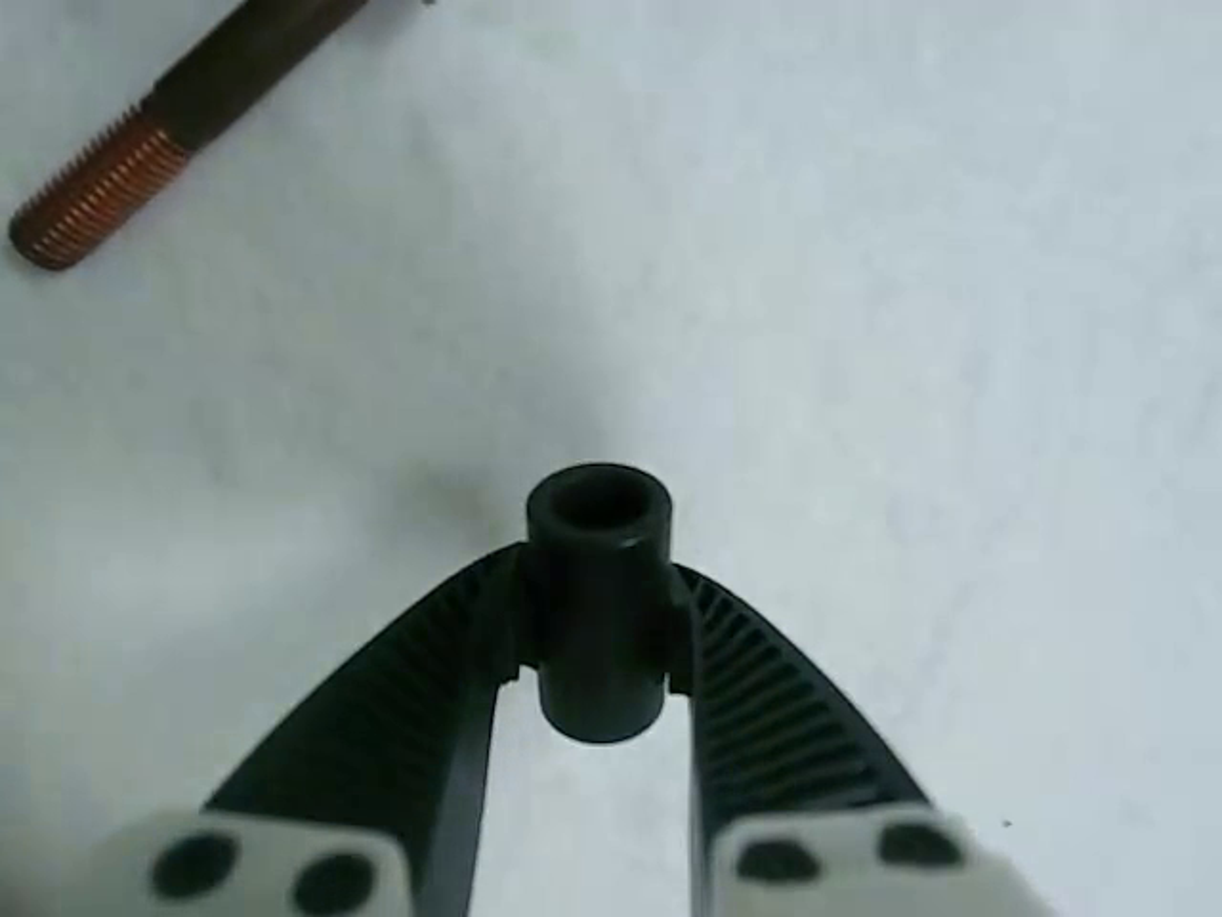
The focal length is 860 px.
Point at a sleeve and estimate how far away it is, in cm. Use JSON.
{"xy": [598, 606], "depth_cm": 11.7}
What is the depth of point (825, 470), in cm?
15.5
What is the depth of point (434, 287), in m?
0.140
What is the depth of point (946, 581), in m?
0.163
